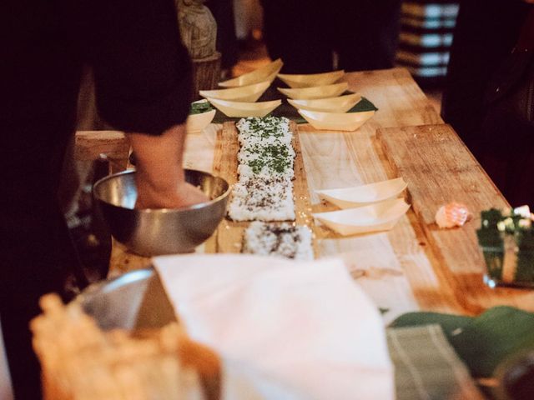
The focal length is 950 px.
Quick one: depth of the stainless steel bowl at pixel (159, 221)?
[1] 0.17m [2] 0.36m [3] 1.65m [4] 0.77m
3

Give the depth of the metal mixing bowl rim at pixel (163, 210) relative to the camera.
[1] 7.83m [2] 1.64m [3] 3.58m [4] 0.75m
2

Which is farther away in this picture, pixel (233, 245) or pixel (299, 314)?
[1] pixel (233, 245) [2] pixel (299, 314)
1

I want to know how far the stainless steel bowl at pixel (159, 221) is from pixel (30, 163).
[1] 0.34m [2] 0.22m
1

